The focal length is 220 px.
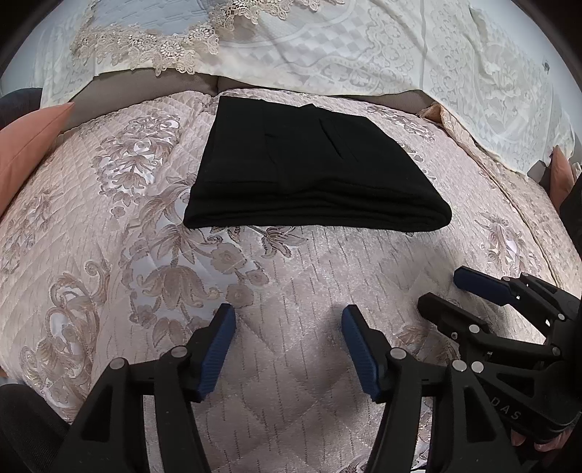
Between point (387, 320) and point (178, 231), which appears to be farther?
point (178, 231)

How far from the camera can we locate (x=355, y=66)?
1.126 feet

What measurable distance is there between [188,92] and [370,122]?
40.4 centimetres

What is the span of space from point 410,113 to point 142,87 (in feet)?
2.154

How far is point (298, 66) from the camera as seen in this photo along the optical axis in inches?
13.80

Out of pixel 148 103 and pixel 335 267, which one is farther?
pixel 148 103

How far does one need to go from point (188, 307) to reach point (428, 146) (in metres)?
0.405

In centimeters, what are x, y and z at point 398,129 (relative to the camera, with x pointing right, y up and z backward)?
(19.7, 21.2, -31.7)

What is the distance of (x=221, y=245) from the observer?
148 mm

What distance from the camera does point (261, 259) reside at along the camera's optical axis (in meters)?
0.143

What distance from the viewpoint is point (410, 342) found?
115 millimetres

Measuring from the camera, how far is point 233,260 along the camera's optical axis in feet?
0.463

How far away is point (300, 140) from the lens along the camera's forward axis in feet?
0.637

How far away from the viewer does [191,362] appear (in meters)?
0.071

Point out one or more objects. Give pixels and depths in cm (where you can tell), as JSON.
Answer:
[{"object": "quilted pink floral bedspread", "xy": [108, 254], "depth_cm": 15.8}, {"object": "white lace-trimmed cover", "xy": [327, 47]}]

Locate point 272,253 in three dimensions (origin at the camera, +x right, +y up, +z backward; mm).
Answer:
(-10, -2, -146)

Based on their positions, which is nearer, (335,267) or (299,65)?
(335,267)

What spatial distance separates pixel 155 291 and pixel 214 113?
0.324 meters
